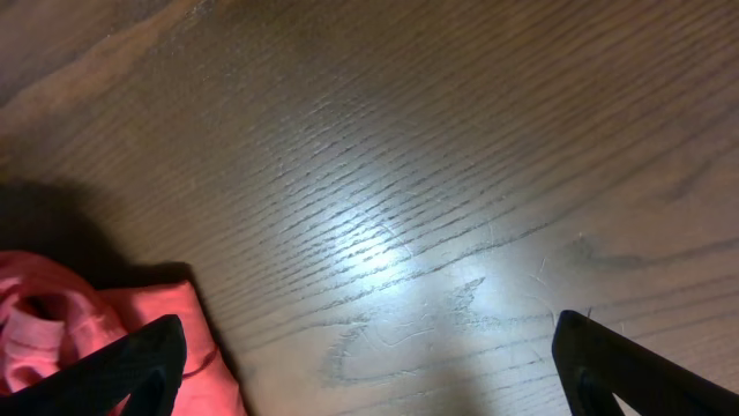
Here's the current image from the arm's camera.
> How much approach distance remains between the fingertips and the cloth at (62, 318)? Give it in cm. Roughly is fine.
roughly 8 centimetres
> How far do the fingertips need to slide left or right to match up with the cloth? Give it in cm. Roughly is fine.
left 16 centimetres
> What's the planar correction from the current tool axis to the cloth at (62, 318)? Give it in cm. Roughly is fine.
left 16 centimetres, down 6 centimetres
